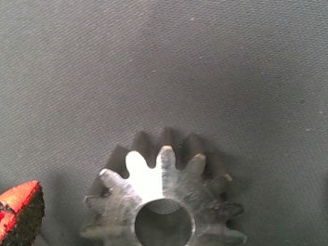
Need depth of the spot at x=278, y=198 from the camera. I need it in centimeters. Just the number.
11.8
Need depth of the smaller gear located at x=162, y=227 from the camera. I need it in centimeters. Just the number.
11.0
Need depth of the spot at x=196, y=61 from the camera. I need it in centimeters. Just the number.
10.9
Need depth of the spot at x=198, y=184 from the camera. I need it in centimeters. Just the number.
9.2
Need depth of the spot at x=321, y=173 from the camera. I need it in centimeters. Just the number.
11.6
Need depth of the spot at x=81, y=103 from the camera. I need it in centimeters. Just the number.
11.3
